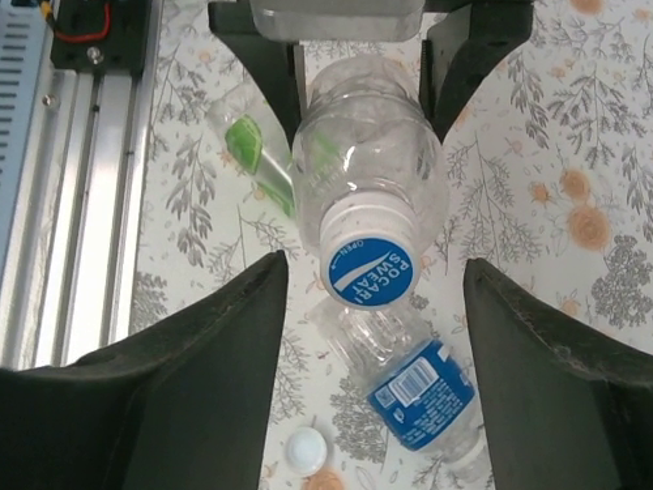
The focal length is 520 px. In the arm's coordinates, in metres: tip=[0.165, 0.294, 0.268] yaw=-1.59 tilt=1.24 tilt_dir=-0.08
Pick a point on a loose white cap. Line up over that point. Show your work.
Loose white cap: at (306, 450)
Where the gripper would land: (375, 269)
Offset right in the image: about -0.002 m
Offset up in the image: about -0.069 m
Image right, in the arm's axes = (cos(yaw), sin(yaw)) = (cos(-1.59), sin(-1.59)) = (-0.019, -1.000)
Image up, in the arm's axes = (-sin(yaw), cos(yaw)) = (1.000, -0.019)
Move = offset right * image right + offset up * image up = -0.002 * (-0.019, -1.000) + (-0.069) * (1.000, -0.019) = (-0.069, 0.003) m
Goal = tip + move = (0.165, 0.294) + (-0.069, 0.003) = (0.096, 0.297) m
Distance to move = sqrt((-0.069)^2 + 0.003^2) = 0.069 m
Lined up before moving (within 0.02 m)? 0.069 >= 0.02, so no
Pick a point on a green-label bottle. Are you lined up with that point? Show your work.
Green-label bottle: at (251, 147)
Where the gripper would land: (375, 269)
Offset right in the image: about -0.056 m
Offset up in the image: about 0.135 m
Image right, in the arm's axes = (cos(yaw), sin(yaw)) = (cos(-1.59), sin(-1.59)) = (-0.019, -1.000)
Image up, in the arm's axes = (-sin(yaw), cos(yaw)) = (1.000, -0.019)
Move = offset right * image right + offset up * image up = -0.056 * (-0.019, -1.000) + 0.135 * (1.000, -0.019) = (0.136, 0.053) m
Goal = tip + move = (0.165, 0.294) + (0.136, 0.053) = (0.301, 0.347) m
Distance to move = sqrt(0.136^2 + 0.053^2) = 0.146 m
Lined up (within 0.02 m)? 0.146 >= 0.02, so no
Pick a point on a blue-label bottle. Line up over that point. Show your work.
Blue-label bottle: at (421, 391)
Where the gripper would land: (375, 269)
Offset right in the image: about 0.067 m
Offset up in the image: about -0.030 m
Image right, in the arm's axes = (cos(yaw), sin(yaw)) = (cos(-1.59), sin(-1.59)) = (-0.019, -1.000)
Image up, in the arm's axes = (-sin(yaw), cos(yaw)) = (1.000, -0.019)
Move = offset right * image right + offset up * image up = 0.067 * (-0.019, -1.000) + (-0.030) * (1.000, -0.019) = (-0.031, -0.066) m
Goal = tip + move = (0.165, 0.294) + (-0.031, -0.066) = (0.134, 0.228) m
Distance to move = sqrt((-0.031)^2 + (-0.066)^2) = 0.073 m
Lined up before moving (within 0.02 m)? 0.073 >= 0.02, so no
